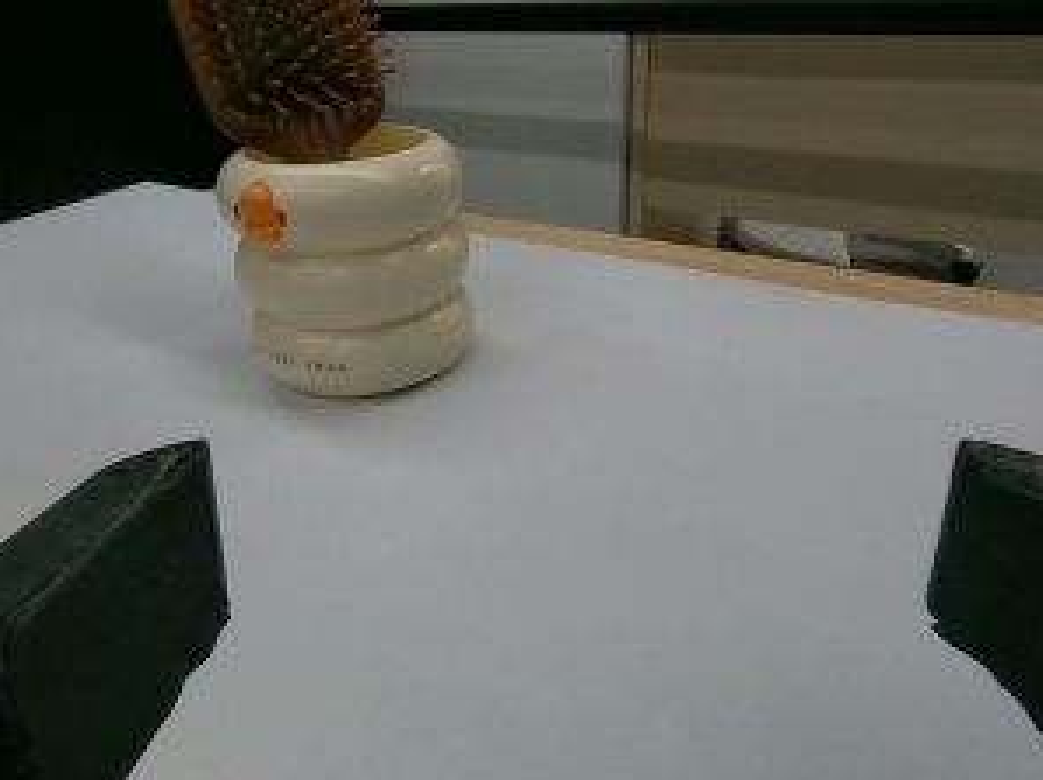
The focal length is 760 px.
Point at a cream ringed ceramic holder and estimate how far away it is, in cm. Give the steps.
Location: (351, 257)
Endpoints: (336, 163), (376, 394)
Size in the image = √((376 − 336)² + (394 − 163)²) = 234 px
Physical size ≈ 9.4 cm
Distance = focal length × physical size / size in the image = 760 × 9.4 / 234 = 30.5 cm
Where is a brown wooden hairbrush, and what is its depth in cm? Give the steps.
Location: (281, 54)
Endpoints: (197, 82), (379, 82)
Size in the image = 379 − 197 = 182 px
Physical size ≈ 7.4 cm
Distance = focal length × physical size / size in the image = 760 × 7.4 / 182 = 30.9 cm
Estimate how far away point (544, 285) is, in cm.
43.7
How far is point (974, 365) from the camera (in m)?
0.33
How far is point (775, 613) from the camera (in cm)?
21.6
